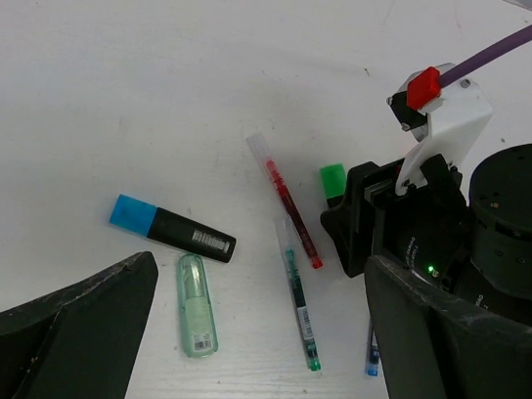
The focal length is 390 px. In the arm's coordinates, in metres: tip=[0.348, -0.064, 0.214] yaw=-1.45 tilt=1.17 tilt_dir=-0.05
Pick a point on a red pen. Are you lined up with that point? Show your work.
Red pen: pixel (256, 142)
Going straight down, the gripper lands at: (188, 291)
Offset right in the image: about 0.058 m
Offset up in the image: about 0.145 m
Image right, in the arm's axes = (cos(yaw), sin(yaw)) = (cos(-1.45), sin(-1.45)) = (0.121, -0.993)
Image up, in the arm's axes = (-sin(yaw), cos(yaw)) = (0.993, 0.121)
Move = offset right * image right + offset up * image up = 0.058 * (0.121, -0.993) + 0.145 * (0.993, 0.121) = (0.151, -0.040) m
Goal = tip + move = (0.348, -0.064) + (0.151, -0.040) = (0.499, -0.104) m
Length of the move = sqrt(0.151^2 + (-0.040)^2) = 0.156 m
Lined up (within 0.02 m)? 0.156 >= 0.02, so no
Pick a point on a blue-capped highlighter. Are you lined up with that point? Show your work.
Blue-capped highlighter: pixel (163, 226)
Going straight down, the gripper lands at: (188, 291)
Offset right in the image: about -0.024 m
Offset up in the image: about 0.052 m
Image right, in the arm's axes = (cos(yaw), sin(yaw)) = (cos(-1.45), sin(-1.45)) = (0.121, -0.993)
Image up, in the arm's axes = (-sin(yaw), cos(yaw)) = (0.993, 0.121)
Move = offset right * image right + offset up * image up = -0.024 * (0.121, -0.993) + 0.052 * (0.993, 0.121) = (0.049, 0.030) m
Goal = tip + move = (0.348, -0.064) + (0.049, 0.030) = (0.397, -0.034) m
Length of the move = sqrt(0.049^2 + 0.030^2) = 0.057 m
Lined up (within 0.02 m)? 0.057 >= 0.02, so no
